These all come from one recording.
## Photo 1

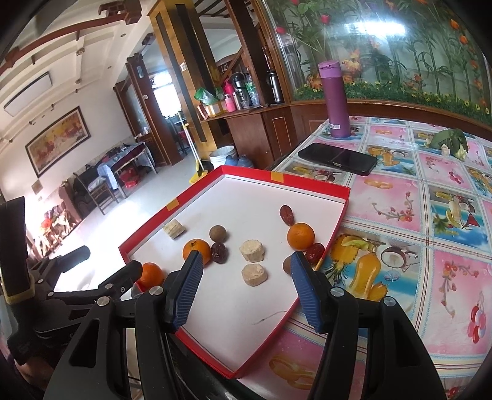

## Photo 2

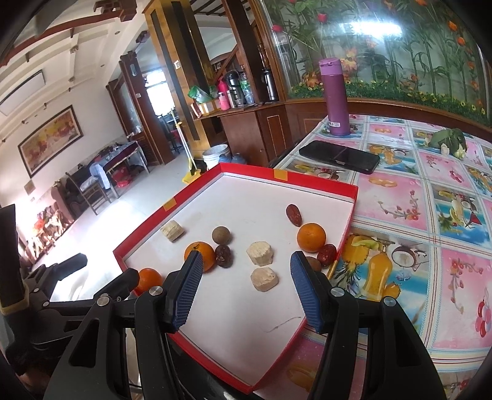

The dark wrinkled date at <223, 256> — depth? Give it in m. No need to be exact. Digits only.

0.2

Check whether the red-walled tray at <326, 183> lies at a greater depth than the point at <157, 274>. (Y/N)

Y

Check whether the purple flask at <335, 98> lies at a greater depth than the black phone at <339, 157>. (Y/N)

Y

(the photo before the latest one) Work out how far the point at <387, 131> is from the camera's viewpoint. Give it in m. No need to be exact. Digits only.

0.4

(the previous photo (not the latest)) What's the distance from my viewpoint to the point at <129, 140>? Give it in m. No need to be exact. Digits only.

4.1

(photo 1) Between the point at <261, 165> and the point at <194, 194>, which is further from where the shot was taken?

point at <261, 165>

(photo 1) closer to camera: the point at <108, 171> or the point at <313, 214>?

point at <313, 214>

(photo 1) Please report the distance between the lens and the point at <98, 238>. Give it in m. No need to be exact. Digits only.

2.1

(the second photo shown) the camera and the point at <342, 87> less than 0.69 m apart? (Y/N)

Y

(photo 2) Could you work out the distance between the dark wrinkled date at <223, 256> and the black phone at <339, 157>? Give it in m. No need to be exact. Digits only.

0.3

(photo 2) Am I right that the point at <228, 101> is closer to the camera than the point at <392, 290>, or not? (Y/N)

N

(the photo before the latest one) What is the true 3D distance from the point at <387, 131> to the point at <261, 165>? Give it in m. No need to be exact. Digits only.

1.4

